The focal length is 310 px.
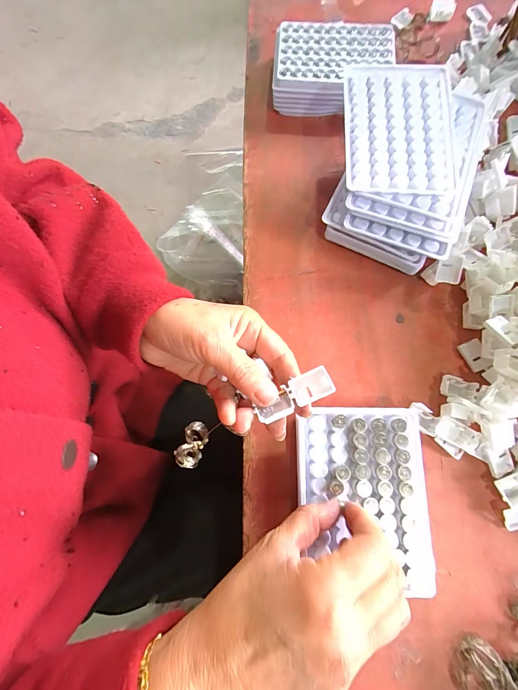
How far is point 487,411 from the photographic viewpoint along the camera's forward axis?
0.796 feet

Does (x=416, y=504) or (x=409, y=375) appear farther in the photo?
(x=409, y=375)

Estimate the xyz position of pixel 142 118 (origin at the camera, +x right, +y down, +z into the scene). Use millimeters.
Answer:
(-369, -718, 967)

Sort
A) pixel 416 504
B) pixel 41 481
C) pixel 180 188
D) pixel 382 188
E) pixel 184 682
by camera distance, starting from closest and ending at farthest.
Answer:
pixel 184 682 → pixel 41 481 → pixel 416 504 → pixel 382 188 → pixel 180 188

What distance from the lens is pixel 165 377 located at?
0.35 m

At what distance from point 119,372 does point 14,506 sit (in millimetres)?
173

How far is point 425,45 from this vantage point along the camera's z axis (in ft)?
1.12

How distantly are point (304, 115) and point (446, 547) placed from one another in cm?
44.0

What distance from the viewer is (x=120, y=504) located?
0.31 meters

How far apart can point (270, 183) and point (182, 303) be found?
0.599 ft

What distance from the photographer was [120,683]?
0.16 metres

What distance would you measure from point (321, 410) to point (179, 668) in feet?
0.56

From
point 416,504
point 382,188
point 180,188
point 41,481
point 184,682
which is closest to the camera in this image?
point 184,682

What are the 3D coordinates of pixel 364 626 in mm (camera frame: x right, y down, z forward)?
(55, 146, 161)

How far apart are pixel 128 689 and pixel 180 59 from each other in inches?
55.54

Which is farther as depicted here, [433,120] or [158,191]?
[158,191]

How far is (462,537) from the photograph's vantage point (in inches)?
9.74

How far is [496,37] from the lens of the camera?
349 millimetres

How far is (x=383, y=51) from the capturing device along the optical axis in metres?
0.32

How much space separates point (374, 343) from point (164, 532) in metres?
0.29

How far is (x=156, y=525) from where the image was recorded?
33.2cm

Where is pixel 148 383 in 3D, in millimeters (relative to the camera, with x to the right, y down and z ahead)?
(-126, 43, 351)

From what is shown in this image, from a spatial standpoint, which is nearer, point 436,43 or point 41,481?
point 41,481
